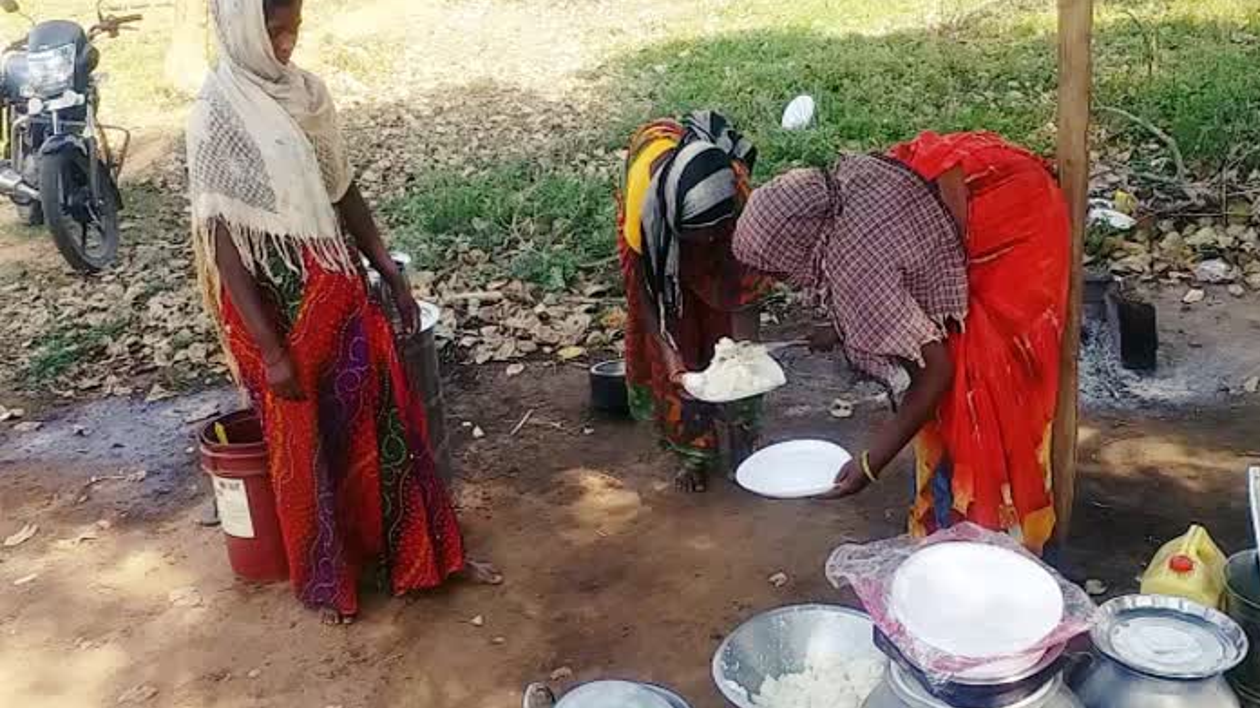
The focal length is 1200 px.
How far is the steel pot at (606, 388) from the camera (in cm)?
457.4
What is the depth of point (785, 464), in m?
3.05
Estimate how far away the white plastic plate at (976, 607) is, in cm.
226.6
